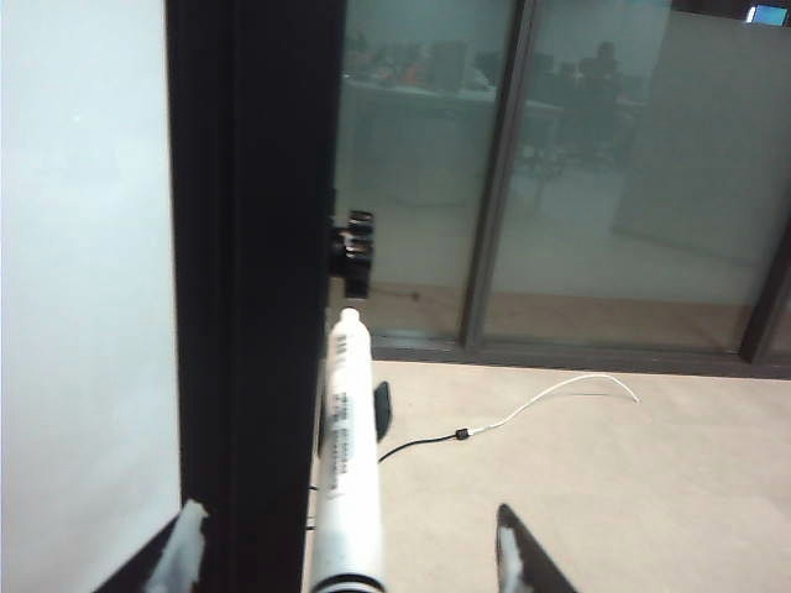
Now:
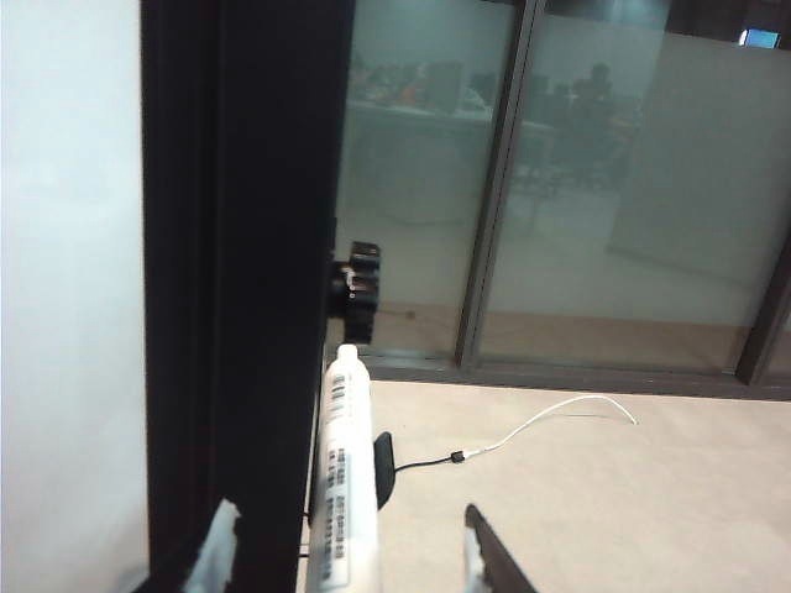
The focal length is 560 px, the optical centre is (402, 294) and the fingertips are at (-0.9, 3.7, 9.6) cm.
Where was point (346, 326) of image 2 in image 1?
[346, 284]
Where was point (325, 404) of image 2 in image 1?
[330, 359]
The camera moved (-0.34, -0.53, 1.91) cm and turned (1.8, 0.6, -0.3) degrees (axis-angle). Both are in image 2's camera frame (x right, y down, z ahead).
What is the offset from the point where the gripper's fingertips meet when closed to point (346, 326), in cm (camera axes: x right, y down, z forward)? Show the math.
Same point in image 1: (346, 284)
Lens distortion: small
Without the rotation = (346, 284) rotated by (-1.8, -0.6, 0.3) degrees = (340, 301)
Parallax in y = 301 − 326 = -25 px
Pixels from centre = 301 − 294 = 7 px
Depth = (focal length × move down − pixels from centre × move ahead) ÷ parallax = (560 × (-0.53) − 7 × 1.91) ÷ (-25) = (-296.8 − 13.37) ÷ (-25) = -310.17 ÷ (-25) = 12.4 cm
Right of the camera = (x − centre x) × depth ÷ focal length = (346 − 402) × 12.4 ÷ 560 = -1.2 cm
Down from the camera = (y − centre y) × depth ÷ focal length = (326 − 294) × 12.4 ÷ 560 = 0.7 cm
From the fingertips = (right, down, depth) − fingertips = (-1.2, 0.7, 12.4) − (-0.9, 3.7, 9.6) = (-0.3, -3.0, 2.8) cm
Would the fingertips close on that exact spot? no
